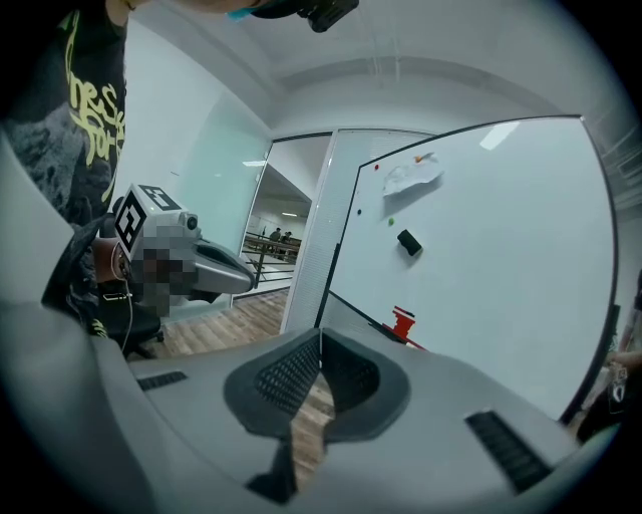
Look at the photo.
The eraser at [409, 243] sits 490mm from the camera.
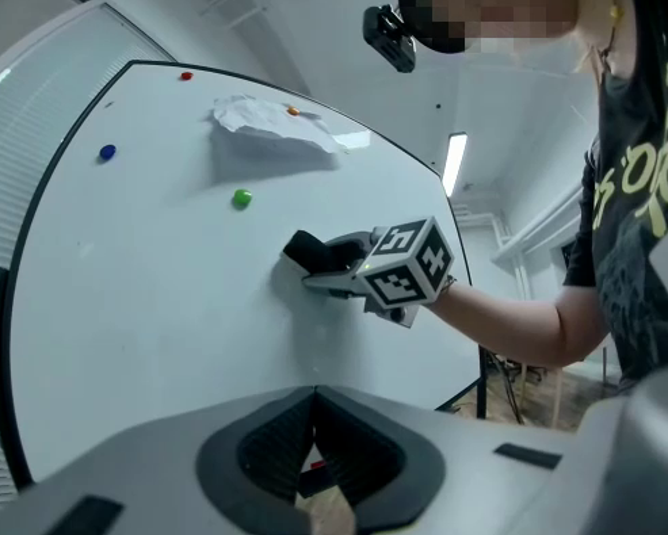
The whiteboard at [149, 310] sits 191mm from the camera.
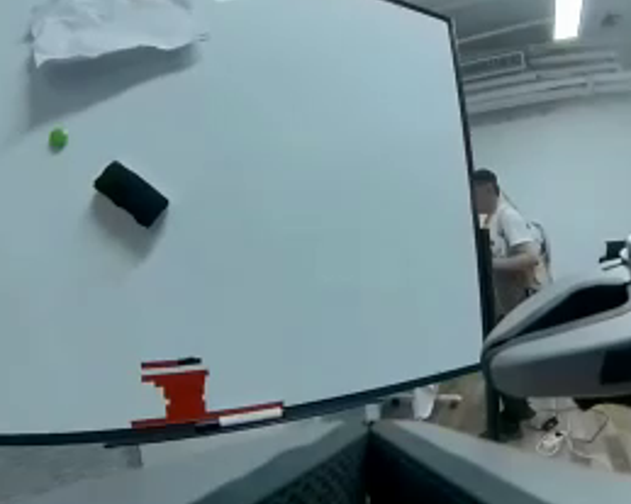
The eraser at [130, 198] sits 499mm from the camera.
